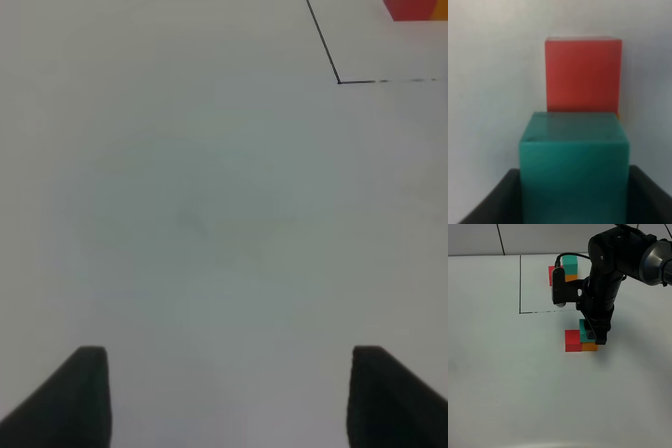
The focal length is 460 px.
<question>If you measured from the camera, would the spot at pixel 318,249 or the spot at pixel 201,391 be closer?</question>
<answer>spot at pixel 201,391</answer>
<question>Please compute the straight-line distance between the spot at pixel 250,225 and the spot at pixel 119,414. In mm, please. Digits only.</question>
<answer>168</answer>
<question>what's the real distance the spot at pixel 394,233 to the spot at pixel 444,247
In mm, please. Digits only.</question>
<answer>39</answer>
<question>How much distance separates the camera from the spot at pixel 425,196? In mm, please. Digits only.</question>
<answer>396</answer>
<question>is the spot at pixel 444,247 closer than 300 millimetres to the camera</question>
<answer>No.</answer>
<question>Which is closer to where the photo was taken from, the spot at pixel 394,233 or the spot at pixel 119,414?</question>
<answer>spot at pixel 119,414</answer>
